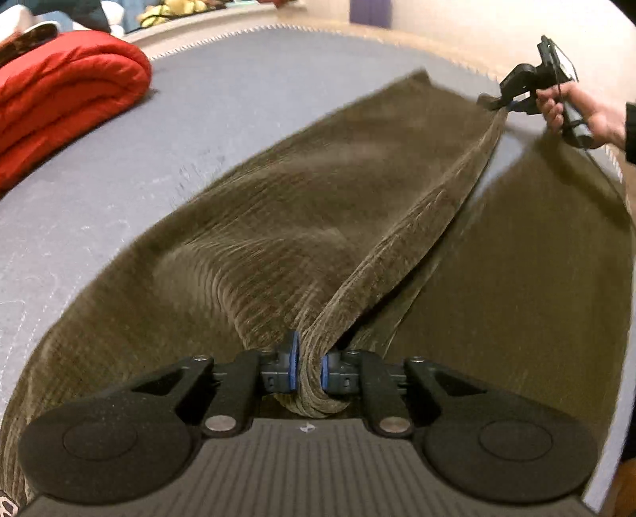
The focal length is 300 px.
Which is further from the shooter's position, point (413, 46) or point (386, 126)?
point (413, 46)

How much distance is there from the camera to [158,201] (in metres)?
0.296

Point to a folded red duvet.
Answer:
(63, 100)

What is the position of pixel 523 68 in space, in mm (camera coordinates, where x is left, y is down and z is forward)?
(-350, -322, 302)

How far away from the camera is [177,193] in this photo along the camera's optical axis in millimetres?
302

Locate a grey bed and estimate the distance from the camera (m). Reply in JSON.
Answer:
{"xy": [222, 106], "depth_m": 0.445}

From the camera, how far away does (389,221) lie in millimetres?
226

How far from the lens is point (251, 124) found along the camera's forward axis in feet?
1.289

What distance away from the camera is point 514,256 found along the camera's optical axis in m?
0.231

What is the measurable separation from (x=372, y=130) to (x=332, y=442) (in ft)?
1.118

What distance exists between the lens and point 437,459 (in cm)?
4.6

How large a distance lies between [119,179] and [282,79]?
383 millimetres

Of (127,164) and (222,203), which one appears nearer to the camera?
(222,203)

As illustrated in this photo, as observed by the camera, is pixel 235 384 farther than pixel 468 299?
No

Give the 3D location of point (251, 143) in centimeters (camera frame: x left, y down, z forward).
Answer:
(7.5, -16.1, 35.8)

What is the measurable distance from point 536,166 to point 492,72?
64.0 cm

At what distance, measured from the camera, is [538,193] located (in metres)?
0.293

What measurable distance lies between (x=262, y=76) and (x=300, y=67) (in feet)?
0.342

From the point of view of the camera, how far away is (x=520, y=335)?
185 millimetres
